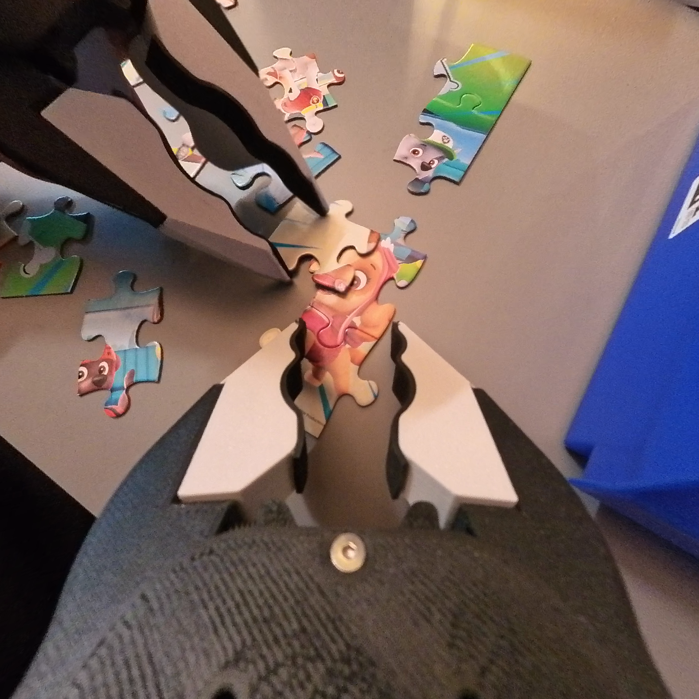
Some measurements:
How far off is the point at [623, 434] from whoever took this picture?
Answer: 98 mm
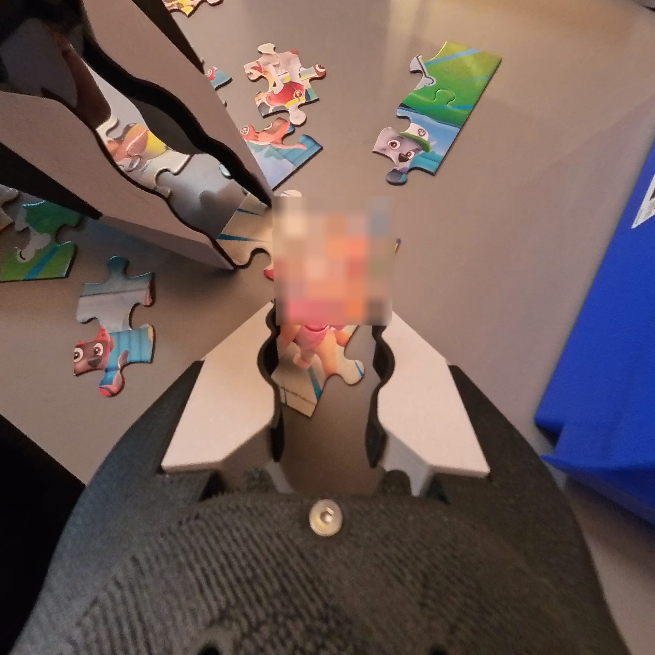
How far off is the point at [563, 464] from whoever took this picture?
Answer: 95 mm
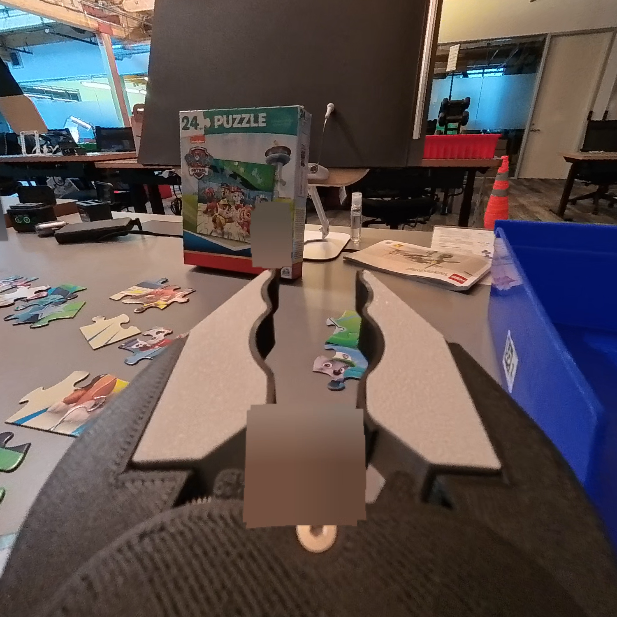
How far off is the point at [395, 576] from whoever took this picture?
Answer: 46 mm
